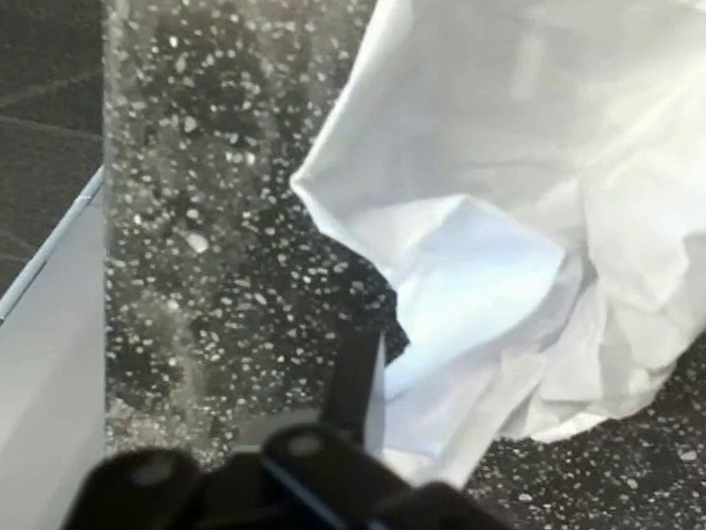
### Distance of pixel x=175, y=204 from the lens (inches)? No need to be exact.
9 inches

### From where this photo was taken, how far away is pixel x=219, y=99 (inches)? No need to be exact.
8 inches

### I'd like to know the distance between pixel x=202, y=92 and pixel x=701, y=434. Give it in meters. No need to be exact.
0.17 meters

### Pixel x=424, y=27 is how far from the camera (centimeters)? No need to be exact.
16 centimeters

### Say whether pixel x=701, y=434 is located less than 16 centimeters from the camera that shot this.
Nope

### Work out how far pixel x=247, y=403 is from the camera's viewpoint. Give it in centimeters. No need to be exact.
25 centimeters

